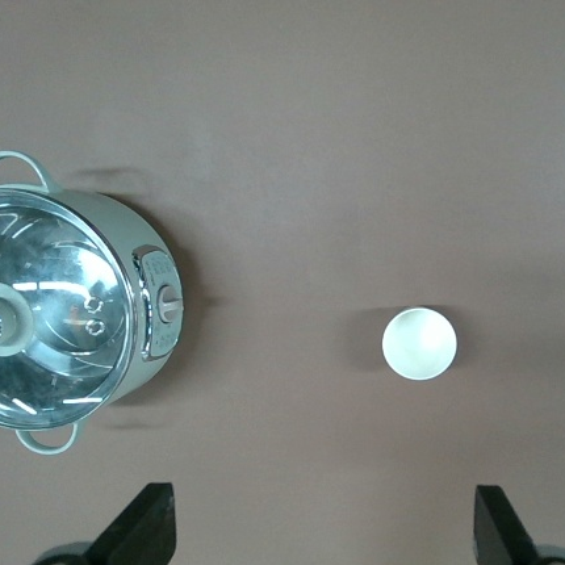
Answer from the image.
Prompt: Confirm or deny: the cup seen at (421, 340) is wider than 3 cm. Return a boolean.
Response: true

Prompt: Quick one: depth of the cup seen at (421, 340) in centimeters?
Response: 53.8

